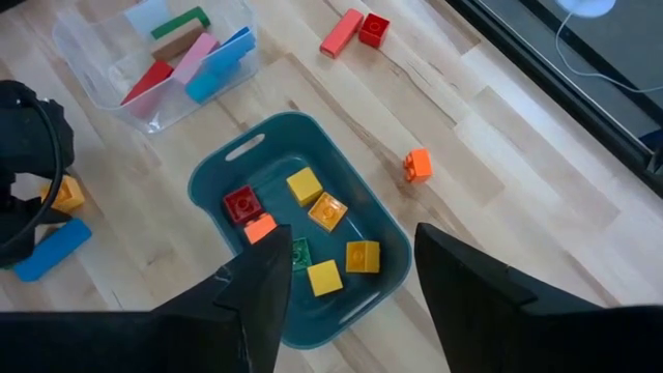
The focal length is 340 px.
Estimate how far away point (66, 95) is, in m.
0.43
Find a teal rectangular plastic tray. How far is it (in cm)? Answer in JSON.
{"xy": [286, 144], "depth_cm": 39.1}
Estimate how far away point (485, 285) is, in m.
0.07
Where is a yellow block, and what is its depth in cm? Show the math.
Location: (323, 273)
Opposite edges: (320, 263), (329, 292)
Size in pixels = sqrt((329 - 320)^2 + (292 - 263)^2) = 30 px
Actual size ≈ 3.1 cm
Distance from the camera = focal length * actual size / size in pixels = 340 * 3.1 / 30 = 35.1 cm
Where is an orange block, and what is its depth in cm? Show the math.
Location: (418, 166)
Opposite edges: (414, 149), (420, 181)
Size in pixels = sqrt((420 - 414)^2 + (181 - 149)^2) = 33 px
Actual size ≈ 3.7 cm
Distance from the camera = focal length * actual size / size in pixels = 340 * 3.7 / 33 = 38.1 cm
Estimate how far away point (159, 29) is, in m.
0.44
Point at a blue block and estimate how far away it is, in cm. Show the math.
Location: (73, 234)
Opposite edges: (44, 240), (60, 261)
Size in pixels = sqrt((60 - 44)^2 + (261 - 240)^2) = 26 px
Actual size ≈ 2.9 cm
Distance from the camera = focal length * actual size / size in pixels = 340 * 2.9 / 26 = 37.9 cm
